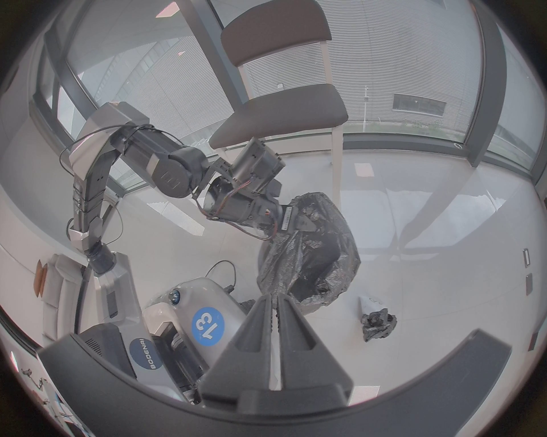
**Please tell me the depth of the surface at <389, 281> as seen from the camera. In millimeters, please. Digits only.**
417

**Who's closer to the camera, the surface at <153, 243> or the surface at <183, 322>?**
surface at <183, 322>

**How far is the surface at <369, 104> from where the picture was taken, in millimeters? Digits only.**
584

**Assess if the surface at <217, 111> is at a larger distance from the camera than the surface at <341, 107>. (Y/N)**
Y

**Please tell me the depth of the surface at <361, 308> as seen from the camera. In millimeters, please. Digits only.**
402

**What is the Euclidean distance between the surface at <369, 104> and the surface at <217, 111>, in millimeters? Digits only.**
931

